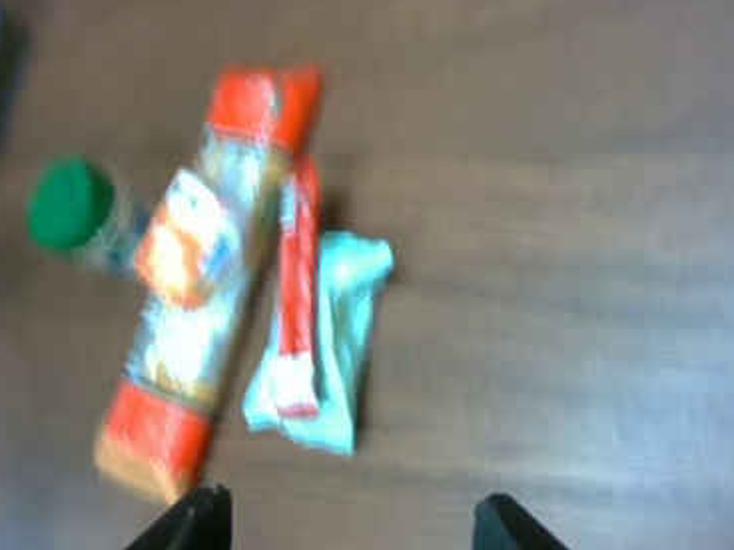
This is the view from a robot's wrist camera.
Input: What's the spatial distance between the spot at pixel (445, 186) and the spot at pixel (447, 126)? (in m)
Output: 0.040 meters
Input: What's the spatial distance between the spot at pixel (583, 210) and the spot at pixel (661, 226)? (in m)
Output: 0.040 meters
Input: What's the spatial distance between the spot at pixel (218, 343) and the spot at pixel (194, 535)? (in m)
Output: 0.352 meters
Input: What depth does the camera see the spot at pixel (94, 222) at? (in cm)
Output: 43.3 centimeters
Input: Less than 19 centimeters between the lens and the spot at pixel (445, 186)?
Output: no
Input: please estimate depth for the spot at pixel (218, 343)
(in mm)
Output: 422 millimeters
